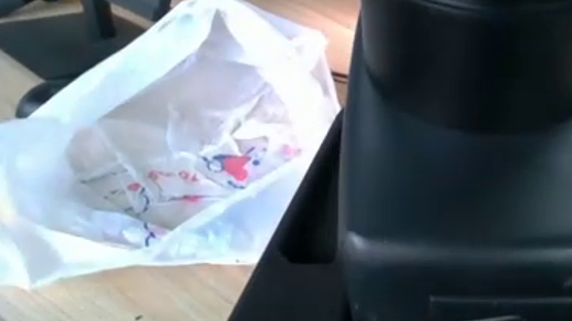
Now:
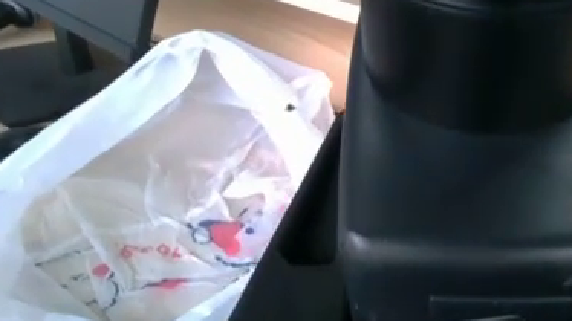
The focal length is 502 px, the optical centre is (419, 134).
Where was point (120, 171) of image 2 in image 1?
[145, 114]
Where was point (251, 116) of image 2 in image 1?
[257, 74]
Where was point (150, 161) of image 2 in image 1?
[169, 108]
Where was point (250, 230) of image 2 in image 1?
[256, 162]
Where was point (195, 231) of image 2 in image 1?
[209, 163]
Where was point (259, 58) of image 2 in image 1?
[265, 18]
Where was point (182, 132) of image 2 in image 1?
[198, 83]
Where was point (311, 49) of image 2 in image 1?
[312, 14]
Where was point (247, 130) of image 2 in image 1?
[253, 86]
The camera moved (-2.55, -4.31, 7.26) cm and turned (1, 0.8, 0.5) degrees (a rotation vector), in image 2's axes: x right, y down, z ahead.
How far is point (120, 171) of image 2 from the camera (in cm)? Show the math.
In image 1: (145, 114)
Lens distortion: small
Without the rotation = (145, 114) rotated by (-1, -0.8, -0.5) degrees = (136, 125)
Shift in y = 125 - 171 = -46 px
Pixels from centre = 125 - 134 = -9 px
Depth = (focal length * move down - pixels from centre * move ahead) / shift = (502 * (-4.31) - (-9) * 7.26) / (-46) = (-2163.62 - (-65.34)) / (-46) = -2098.28 / (-46) = 45.6 cm
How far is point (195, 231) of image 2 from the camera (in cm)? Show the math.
In image 1: (209, 163)
Lens distortion: small
Without the rotation = (209, 163) rotated by (-1, -0.8, -0.5) degrees = (201, 174)
Shift in y = 174 - 231 = -57 px
Pixels from centre = 174 - 134 = 40 px
Depth = (focal length * move down - pixels from centre * move ahead) / shift = (502 * (-4.31) - 40 * 7.26) / (-57) = (-2163.62 - 290.4) / (-57) = -2454.02 / (-57) = 43.1 cm
